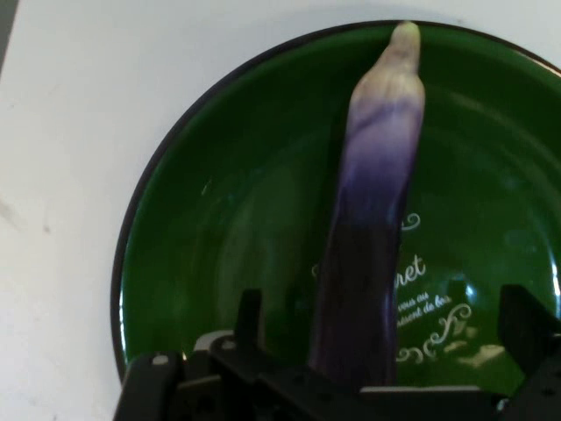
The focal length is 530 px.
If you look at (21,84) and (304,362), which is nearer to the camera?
(304,362)

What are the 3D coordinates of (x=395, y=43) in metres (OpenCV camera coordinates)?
(0.047, -0.069, 0.220)

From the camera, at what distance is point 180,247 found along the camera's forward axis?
0.808ft

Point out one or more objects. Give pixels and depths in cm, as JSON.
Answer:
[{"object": "green plate", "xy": [220, 220], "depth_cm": 25.1}, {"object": "purple eggplant", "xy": [377, 175], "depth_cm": 21.4}]

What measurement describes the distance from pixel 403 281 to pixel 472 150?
67 millimetres

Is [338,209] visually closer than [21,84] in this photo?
Yes

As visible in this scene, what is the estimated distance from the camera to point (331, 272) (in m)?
0.214

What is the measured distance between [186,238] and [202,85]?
78 mm

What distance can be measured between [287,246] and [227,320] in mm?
44

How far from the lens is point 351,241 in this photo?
0.701 feet

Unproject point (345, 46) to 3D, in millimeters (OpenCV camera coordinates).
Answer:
(28, -70, 227)

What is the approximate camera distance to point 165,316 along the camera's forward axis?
0.241 m

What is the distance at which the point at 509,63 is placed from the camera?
222 millimetres

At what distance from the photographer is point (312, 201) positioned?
9.80 inches

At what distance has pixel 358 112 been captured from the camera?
0.218m

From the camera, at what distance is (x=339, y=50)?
229mm

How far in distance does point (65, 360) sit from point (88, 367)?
0.040 feet
